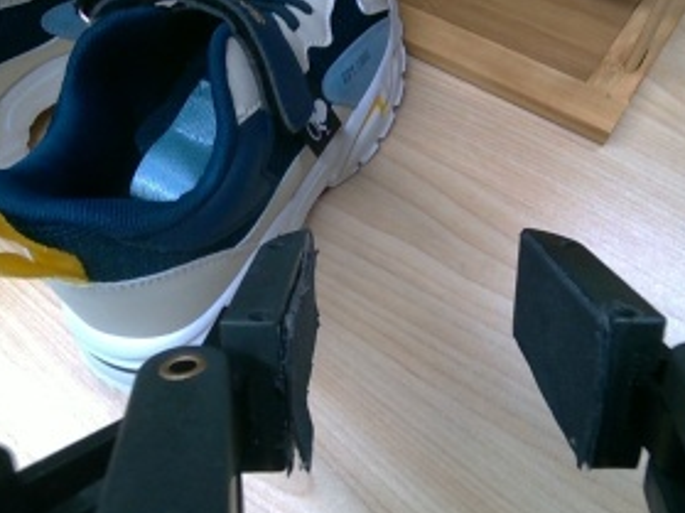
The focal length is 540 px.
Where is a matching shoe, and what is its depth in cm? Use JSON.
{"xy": [229, 96], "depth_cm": 15.7}
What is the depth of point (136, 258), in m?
0.150
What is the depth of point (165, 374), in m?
0.066
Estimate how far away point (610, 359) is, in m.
0.072
